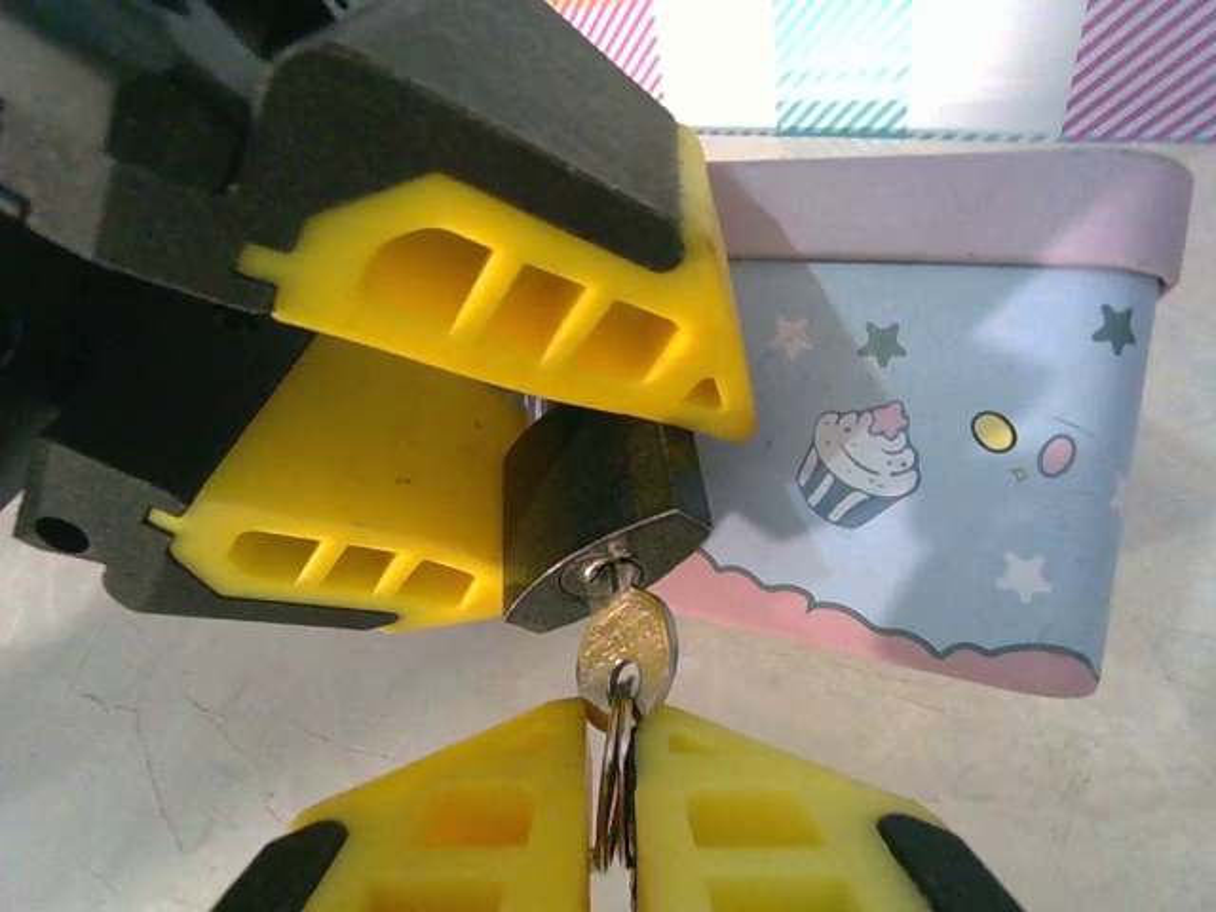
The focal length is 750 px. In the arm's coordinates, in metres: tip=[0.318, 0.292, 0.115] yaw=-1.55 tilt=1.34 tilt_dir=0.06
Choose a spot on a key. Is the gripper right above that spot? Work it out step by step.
Key: pixel (624, 656)
Where the gripper would land: (611, 740)
Error right in the picture ~ 0.004 m
Error up in the picture ~ 0.003 m
Picture right, in the arm's axes = (cos(yaw), sin(yaw)) = (cos(-1.55), sin(-1.55)) = (0.021, -1.000)
Picture up, in the arm's axes = (-sin(yaw), cos(yaw)) = (1.000, 0.021)
Move = error right * picture right + error up * picture up = 0.004 * (0.021, -1.000) + 0.003 * (1.000, 0.021) = (0.003, -0.004) m
New position = tip + move = (0.318, 0.292) + (0.003, -0.004) = (0.321, 0.288) m
Length of the move = sqrt(0.003**2 + (-0.004)**2) = 0.005 m
Lined up (within 0.02 m)? 0.005 < 0.02, so yes
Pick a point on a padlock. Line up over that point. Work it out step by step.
Padlock: pixel (599, 498)
Where the gripper would land: (611, 740)
Error right in the picture ~ 0.003 m
Error up in the picture ~ 0.020 m
Picture right, in the arm's axes = (cos(yaw), sin(yaw)) = (cos(-1.55), sin(-1.55)) = (0.021, -1.000)
Picture up, in the arm's axes = (-sin(yaw), cos(yaw)) = (1.000, 0.021)
Move = error right * picture right + error up * picture up = 0.003 * (0.021, -1.000) + 0.020 * (1.000, 0.021) = (0.020, -0.003) m
New position = tip + move = (0.318, 0.292) + (0.020, -0.003) = (0.338, 0.289) m
Length of the move = sqrt(0.020**2 + (-0.003)**2) = 0.02022 m
Lined up before the move (within 0.02 m)? 0.02022 >= 0.02, so no
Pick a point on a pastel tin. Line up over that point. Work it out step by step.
Pastel tin: pixel (950, 437)
Where the gripper would land: (611, 740)
Error right in the picture ~ 0.051 m
Error up in the picture ~ 0.031 m
Picture right, in the arm's axes = (cos(yaw), sin(yaw)) = (cos(-1.55), sin(-1.55)) = (0.021, -1.000)
Picture up, in the arm's axes = (-sin(yaw), cos(yaw)) = (1.000, 0.021)
Move = error right * picture right + error up * picture up = 0.051 * (0.021, -1.000) + 0.031 * (1.000, 0.021) = (0.032, -0.050) m
New position = tip + move = (0.318, 0.292) + (0.032, -0.050) = (0.350, 0.242) m
Length of the move = sqrt(0.032**2 + (-0.050)**2) = 0.059 m
Lined up before the move (within 0.02 m)? 0.059 >= 0.02, so no
